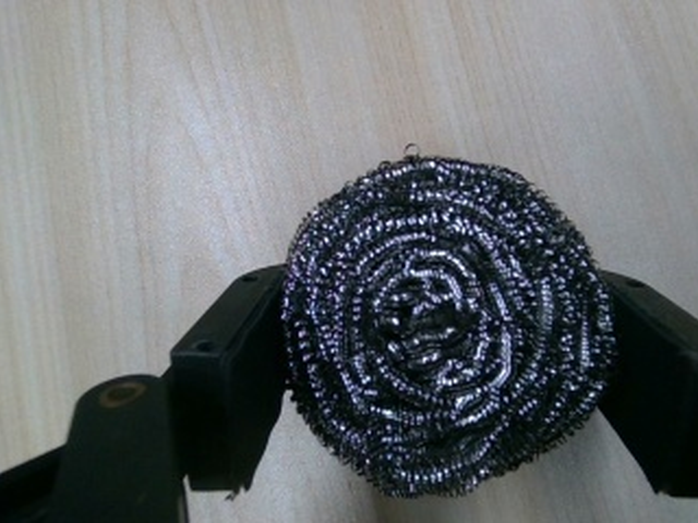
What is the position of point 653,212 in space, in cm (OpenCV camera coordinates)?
(7.2, -1.2, 10.6)

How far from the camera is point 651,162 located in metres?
0.107

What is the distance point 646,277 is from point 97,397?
0.363 ft

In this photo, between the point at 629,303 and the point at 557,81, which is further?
the point at 557,81

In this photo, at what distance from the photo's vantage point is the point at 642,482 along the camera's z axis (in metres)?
0.100

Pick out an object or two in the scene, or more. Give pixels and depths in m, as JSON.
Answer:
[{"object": "scourer", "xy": [448, 336], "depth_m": 0.065}]

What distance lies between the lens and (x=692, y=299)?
0.102m

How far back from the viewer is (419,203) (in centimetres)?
6.9

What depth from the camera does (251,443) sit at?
0.239 ft

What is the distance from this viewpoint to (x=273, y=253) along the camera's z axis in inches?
4.68

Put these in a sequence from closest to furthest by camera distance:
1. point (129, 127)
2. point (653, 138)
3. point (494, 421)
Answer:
point (494, 421), point (653, 138), point (129, 127)

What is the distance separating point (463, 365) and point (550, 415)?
0.049 feet

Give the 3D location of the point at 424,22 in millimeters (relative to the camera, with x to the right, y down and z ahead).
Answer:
(19, -61, 119)

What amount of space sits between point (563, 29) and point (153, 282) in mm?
120

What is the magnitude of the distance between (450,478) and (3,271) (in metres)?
0.124

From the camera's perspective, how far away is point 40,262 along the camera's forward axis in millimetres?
128

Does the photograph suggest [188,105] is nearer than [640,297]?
No

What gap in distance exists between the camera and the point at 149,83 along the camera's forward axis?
129 mm
